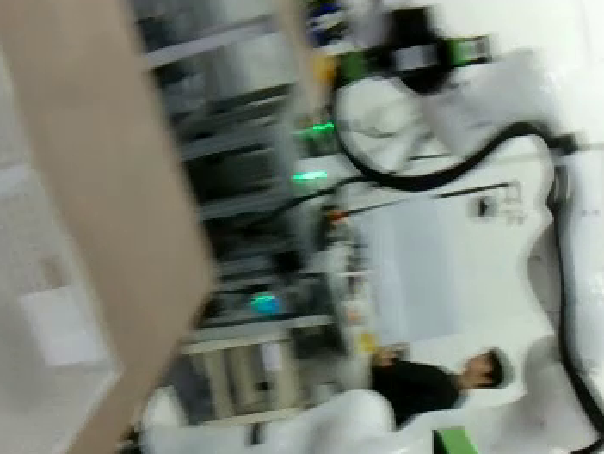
Q: Could you check if the point at (86, 284) is closer to the camera than 1.6 metres?
A: Yes
Q: The point at (215, 6) or the point at (117, 281), which one's closer?
A: The point at (117, 281)
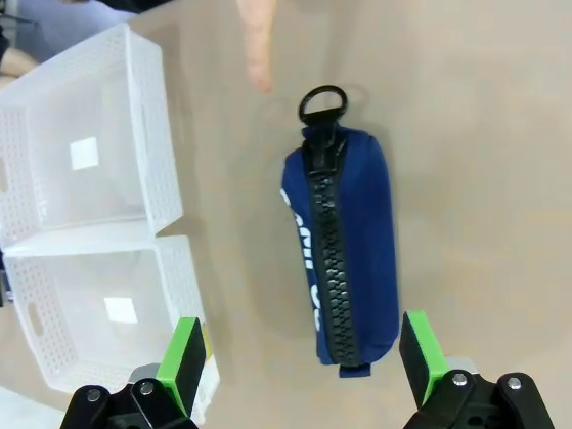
Q: Could you check if the point at (450, 124) is closer to the camera than 0.6 metres?
A: Yes
Q: The point at (516, 37) or the point at (200, 102), which one's closer?
A: The point at (516, 37)
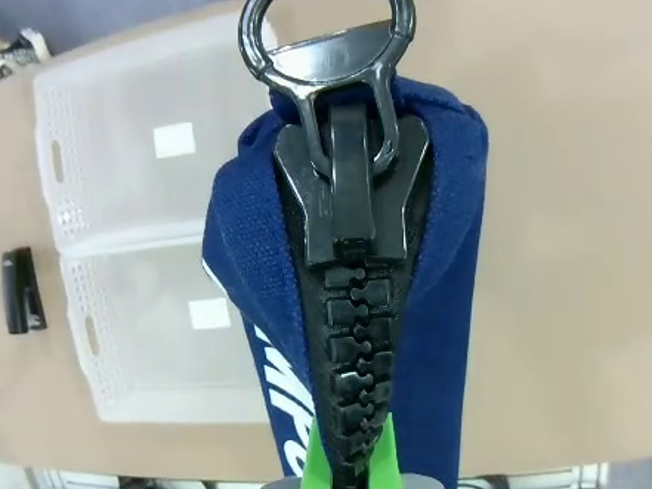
Q: Could you check if the point at (469, 201) is closer to the camera than 0.23 metres?
A: Yes
